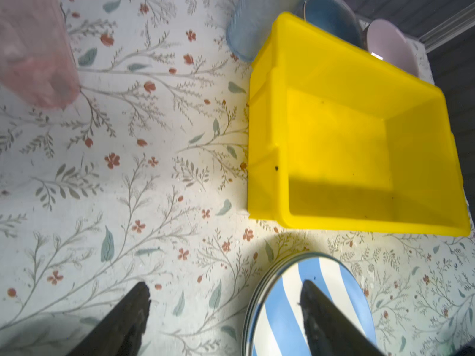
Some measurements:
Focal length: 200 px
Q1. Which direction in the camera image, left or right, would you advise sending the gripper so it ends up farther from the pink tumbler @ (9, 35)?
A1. Right.

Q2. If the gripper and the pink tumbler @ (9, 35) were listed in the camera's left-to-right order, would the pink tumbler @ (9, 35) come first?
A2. Yes.

